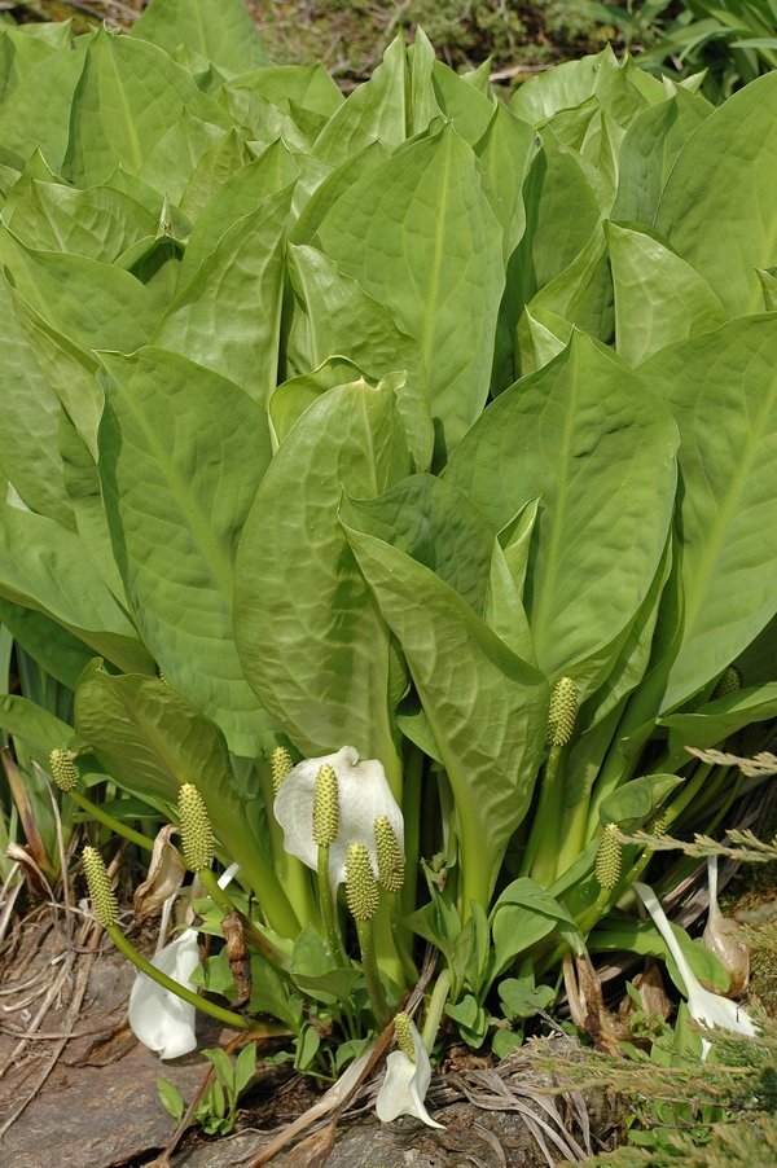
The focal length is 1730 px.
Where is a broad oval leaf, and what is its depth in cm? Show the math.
Location: (320, 580)
Edges: (312, 755), (332, 390)
Size in the image = √((332 − 312)² + (755 − 390)²) = 366 px
Physical size ≈ 32.1 cm
Depth = focal length × physical size / size in the image = 1730 × 32.1 / 366 = 151.7 cm
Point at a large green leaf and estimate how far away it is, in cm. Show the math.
Location: (185, 518)
Edges: (158, 351), (236, 751)
Size in the image = √((236 − 158)² + (751 − 351)²) = 408 px
Physical size ≈ 37.3 cm
Depth = focal length × physical size / size in the image = 1730 × 37.3 / 408 = 158.2 cm
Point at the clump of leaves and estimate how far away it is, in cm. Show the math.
Location: (216, 1092)
Edges: (178, 1123), (255, 1054)
Size in the image = √((255 − 178)² + (1123 − 1054)²) = 103 px
Physical size ≈ 10.2 cm
Depth = focal length × physical size / size in the image = 1730 × 10.2 / 103 = 171.3 cm
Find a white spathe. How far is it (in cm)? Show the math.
Location: (166, 1006)
Edges: (153, 1050), (233, 864)
Size in the image = √((233 − 153)² + (1050 − 864)²) = 202 px
Physical size ≈ 20.2 cm
Depth = focal length × physical size / size in the image = 1730 × 20.2 / 202 = 173.0 cm
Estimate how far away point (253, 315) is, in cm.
161.3
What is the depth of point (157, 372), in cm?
151.7
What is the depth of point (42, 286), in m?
1.61
